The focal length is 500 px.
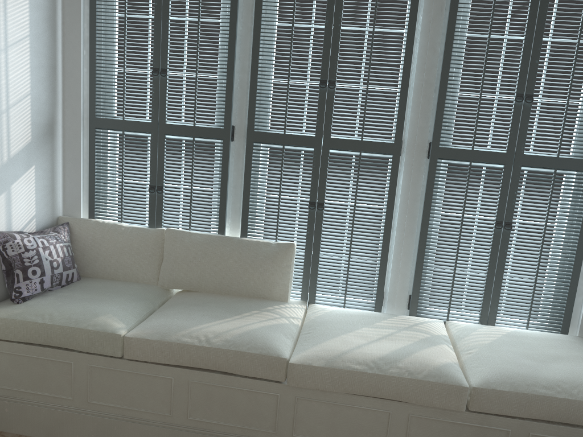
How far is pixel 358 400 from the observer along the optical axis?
2.24 m

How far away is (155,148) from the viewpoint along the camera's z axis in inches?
116

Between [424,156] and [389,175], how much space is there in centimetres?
22

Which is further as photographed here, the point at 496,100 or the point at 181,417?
the point at 496,100

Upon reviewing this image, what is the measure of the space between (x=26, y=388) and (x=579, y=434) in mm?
2542

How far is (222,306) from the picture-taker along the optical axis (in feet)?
8.85

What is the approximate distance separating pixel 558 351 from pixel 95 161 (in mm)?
2726

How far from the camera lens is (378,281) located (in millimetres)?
2890

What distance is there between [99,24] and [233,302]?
5.87ft

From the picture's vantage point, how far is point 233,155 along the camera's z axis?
2.95 meters

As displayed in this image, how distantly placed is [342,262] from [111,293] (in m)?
1.30

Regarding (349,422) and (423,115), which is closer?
(349,422)

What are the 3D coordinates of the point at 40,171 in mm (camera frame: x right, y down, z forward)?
(-1423, -266, 2859)

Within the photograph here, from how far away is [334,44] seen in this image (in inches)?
106

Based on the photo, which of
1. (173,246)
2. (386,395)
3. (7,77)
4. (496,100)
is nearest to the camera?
(386,395)

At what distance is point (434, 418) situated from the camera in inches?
86.3

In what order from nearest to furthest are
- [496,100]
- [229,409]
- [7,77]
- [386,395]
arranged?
1. [386,395]
2. [229,409]
3. [7,77]
4. [496,100]

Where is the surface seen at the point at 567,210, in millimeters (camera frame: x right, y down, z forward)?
(1507, -45, 2753)

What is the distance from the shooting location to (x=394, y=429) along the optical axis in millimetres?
2235

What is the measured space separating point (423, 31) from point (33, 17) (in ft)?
6.77

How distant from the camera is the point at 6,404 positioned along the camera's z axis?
8.25 feet

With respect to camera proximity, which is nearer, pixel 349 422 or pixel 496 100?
pixel 349 422

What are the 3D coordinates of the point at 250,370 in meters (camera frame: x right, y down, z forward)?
(-0.19, 0.69, 2.28)
